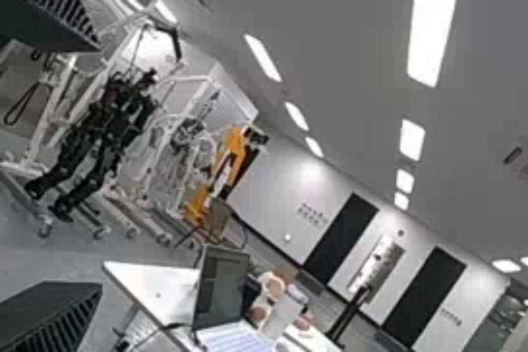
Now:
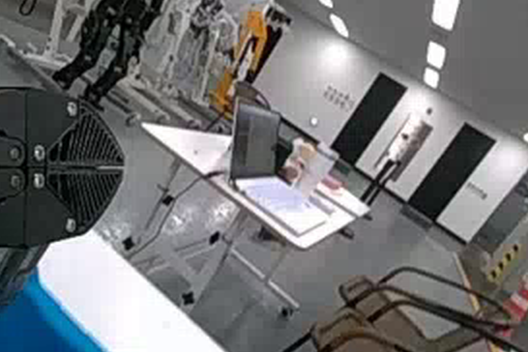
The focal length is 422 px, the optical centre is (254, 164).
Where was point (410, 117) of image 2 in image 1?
[382, 238]
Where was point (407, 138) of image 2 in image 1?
[379, 259]
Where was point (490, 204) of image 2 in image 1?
[465, 332]
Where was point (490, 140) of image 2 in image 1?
[460, 264]
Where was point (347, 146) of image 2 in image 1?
[320, 262]
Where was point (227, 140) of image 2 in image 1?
[193, 275]
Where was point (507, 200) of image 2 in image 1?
[482, 328]
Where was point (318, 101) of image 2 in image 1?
[292, 217]
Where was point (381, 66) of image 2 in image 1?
[354, 187]
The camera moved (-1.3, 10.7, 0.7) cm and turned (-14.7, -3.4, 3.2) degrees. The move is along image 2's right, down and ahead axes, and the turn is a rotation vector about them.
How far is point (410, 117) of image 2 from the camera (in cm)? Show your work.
In image 1: (382, 238)
Lens distortion: small
With the camera's turn undone = (382, 238) rotated by (14.7, 3.4, -3.2) degrees = (410, 121)
Shift in y = 121 − 117 = 4 px, too small to triangulate
Estimated depth ≈ 785.9 cm
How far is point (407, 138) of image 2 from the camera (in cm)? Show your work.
In image 1: (379, 259)
Lens distortion: small
With the camera's turn undone = (379, 259) rotated by (14.7, 3.4, -3.2) degrees = (406, 142)
Shift in y = 142 − 138 = 4 px, too small to triangulate
Estimated depth ≈ 797.8 cm
